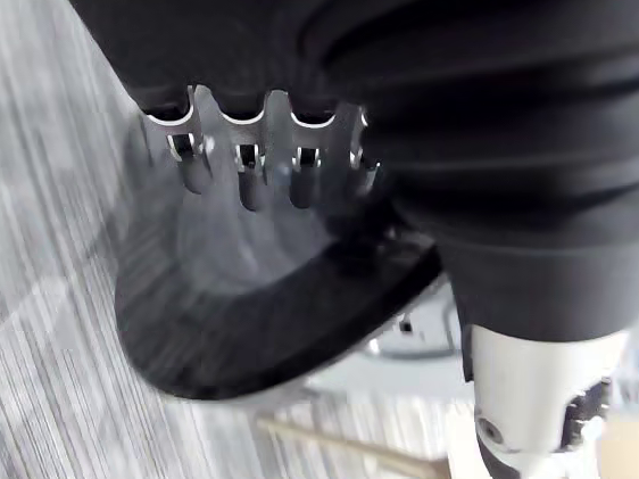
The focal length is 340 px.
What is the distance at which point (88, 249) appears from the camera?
1.746ft

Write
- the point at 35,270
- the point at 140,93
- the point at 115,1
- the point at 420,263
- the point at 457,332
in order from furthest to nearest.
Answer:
the point at 35,270 > the point at 457,332 > the point at 420,263 > the point at 140,93 > the point at 115,1

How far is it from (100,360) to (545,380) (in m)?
0.596

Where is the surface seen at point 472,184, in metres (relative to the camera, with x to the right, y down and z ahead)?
(0.030, -0.011, 0.068)

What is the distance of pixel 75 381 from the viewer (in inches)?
19.29

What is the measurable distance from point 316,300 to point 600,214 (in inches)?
6.59

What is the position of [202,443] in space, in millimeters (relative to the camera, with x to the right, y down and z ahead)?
(-211, 368, 605)

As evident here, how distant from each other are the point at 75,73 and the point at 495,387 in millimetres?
720

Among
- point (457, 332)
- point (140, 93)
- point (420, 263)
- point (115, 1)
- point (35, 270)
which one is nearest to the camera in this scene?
point (115, 1)

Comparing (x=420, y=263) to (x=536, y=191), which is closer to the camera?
(x=536, y=191)

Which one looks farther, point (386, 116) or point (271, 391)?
point (271, 391)

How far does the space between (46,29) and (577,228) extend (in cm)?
75.6

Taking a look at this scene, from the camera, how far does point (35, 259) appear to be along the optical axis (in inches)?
19.03

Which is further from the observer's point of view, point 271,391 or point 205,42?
point 271,391

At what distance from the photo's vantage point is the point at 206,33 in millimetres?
64

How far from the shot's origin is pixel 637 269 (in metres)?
0.073

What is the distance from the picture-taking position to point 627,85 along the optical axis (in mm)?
50

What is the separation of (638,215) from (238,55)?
8.0 centimetres

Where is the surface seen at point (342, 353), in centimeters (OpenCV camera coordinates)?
(1.2, 6.1, 18.2)

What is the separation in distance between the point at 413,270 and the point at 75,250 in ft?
1.767

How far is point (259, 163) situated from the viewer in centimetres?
14.6

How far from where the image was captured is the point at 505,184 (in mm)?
65

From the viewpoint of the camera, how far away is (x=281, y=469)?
72.1cm
